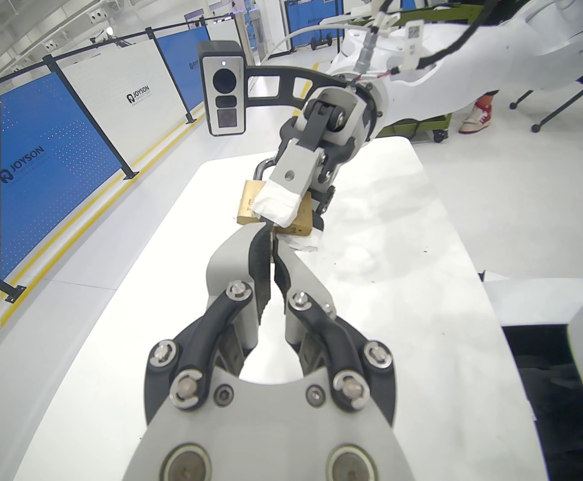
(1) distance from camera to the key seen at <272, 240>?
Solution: It's 122 millimetres away.
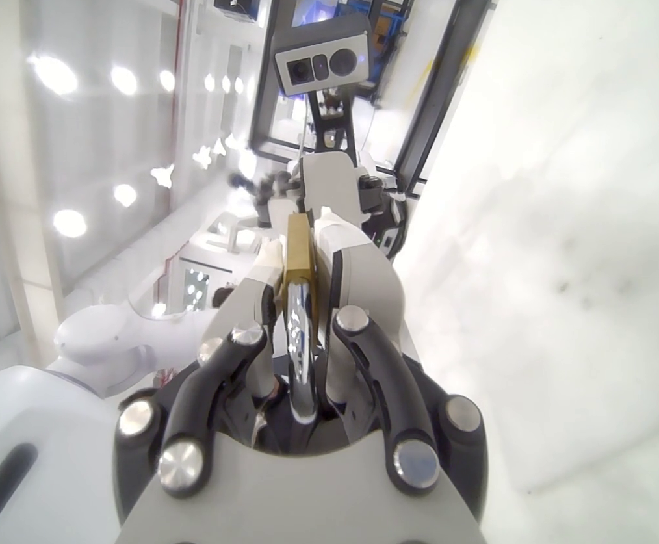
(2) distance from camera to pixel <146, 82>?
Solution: It's 3989 millimetres away.
